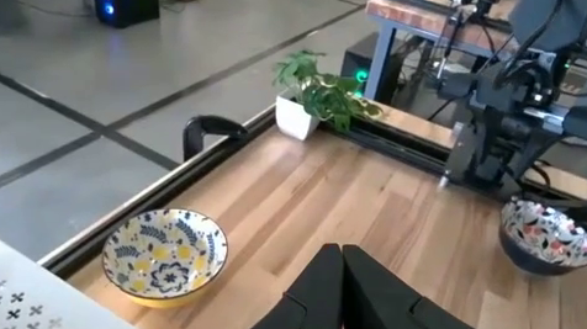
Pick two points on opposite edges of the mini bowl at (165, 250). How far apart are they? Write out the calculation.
Physical size ~ 11.8 cm
Opposite edges: (102, 258), (226, 258)
Apparent size = 226 - 102 = 124 px
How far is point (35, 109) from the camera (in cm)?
207.4
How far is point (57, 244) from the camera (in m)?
1.440
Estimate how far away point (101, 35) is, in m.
2.880
